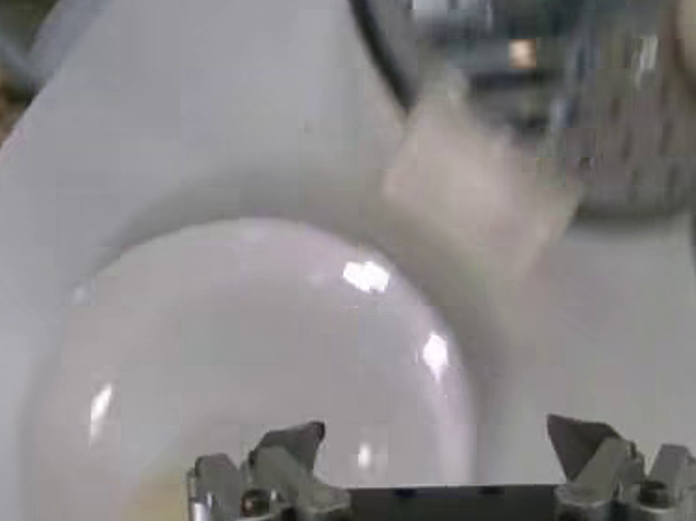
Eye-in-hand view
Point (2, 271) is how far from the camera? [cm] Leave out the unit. 45.0
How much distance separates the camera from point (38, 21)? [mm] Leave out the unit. 1041
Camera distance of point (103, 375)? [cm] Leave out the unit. 43.7
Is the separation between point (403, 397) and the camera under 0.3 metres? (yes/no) no
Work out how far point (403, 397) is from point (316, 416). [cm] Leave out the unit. 6.6
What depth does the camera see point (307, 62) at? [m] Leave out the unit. 0.464
